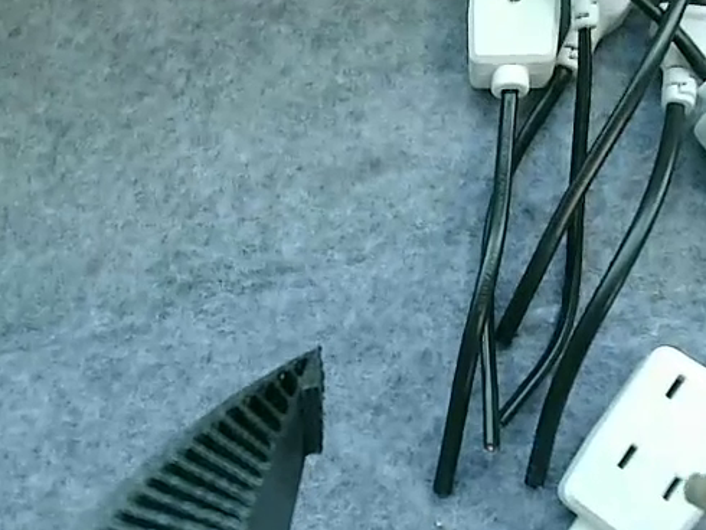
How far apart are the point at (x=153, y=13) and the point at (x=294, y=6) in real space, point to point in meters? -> 0.060
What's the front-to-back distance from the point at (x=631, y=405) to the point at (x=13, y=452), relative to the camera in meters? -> 0.051
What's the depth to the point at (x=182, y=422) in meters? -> 0.207
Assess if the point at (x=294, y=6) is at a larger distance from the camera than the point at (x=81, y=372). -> yes
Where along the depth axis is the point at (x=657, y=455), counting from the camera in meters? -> 0.159
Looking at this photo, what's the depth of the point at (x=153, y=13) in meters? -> 0.268
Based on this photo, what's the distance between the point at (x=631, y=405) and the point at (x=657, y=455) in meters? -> 0.013
